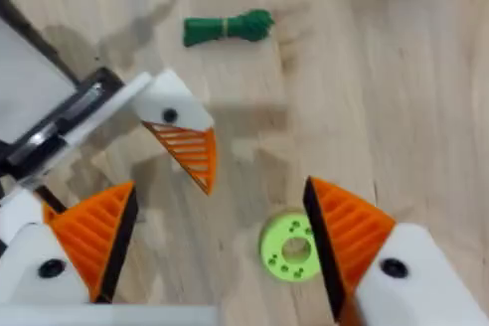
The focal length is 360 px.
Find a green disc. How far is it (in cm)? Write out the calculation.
Location: (292, 264)
Endpoints: (280, 215), (294, 281)
Size in pixels = √((294 - 280)² + (281 - 215)²) = 67 px
True size ≈ 8.9 cm
Distance = focal length · true size / size in pixels = 360 · 8.9 / 67 = 47.8 cm
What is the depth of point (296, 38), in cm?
42.9
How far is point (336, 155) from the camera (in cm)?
45.8
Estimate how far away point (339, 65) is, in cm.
43.8
